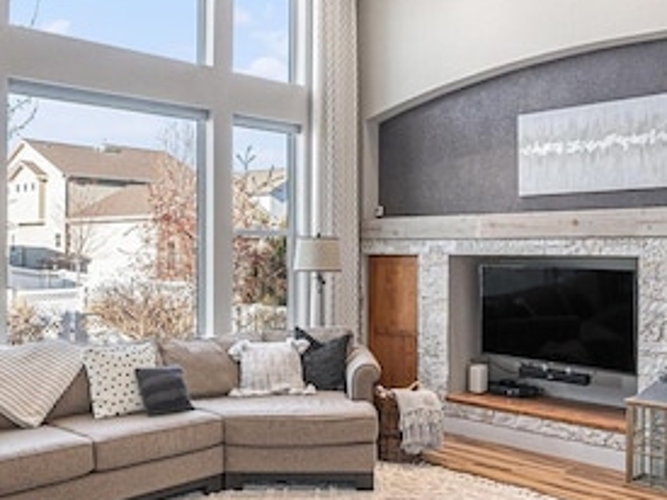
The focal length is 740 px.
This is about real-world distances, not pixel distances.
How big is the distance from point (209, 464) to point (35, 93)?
8.90 feet

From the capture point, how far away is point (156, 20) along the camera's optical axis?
5.57m

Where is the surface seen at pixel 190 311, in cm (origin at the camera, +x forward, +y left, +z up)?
(575, 110, -48)

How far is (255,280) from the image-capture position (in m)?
6.16

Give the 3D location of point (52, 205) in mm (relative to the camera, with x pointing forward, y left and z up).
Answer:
(5060, 1910, 305)

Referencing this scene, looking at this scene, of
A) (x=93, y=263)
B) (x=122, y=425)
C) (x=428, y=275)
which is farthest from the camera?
(x=428, y=275)

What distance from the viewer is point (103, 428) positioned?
13.4 feet

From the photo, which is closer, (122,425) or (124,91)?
(122,425)

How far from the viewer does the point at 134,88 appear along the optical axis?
5.35 m

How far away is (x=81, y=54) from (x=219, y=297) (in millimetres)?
2031

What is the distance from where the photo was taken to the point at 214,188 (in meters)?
5.84

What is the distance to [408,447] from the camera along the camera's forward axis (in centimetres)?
500

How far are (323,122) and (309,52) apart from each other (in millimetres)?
635

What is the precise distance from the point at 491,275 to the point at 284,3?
2.93 m

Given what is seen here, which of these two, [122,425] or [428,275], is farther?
[428,275]

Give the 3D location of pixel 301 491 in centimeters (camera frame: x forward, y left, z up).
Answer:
(438, 18, -143)

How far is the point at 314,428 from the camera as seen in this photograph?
4.37 meters

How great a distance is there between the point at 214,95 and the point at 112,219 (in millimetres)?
1261

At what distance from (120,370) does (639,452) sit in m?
3.25

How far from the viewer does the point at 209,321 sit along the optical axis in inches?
228

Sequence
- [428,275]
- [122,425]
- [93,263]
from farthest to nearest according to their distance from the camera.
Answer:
[428,275], [93,263], [122,425]

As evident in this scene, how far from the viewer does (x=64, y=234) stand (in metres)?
5.12
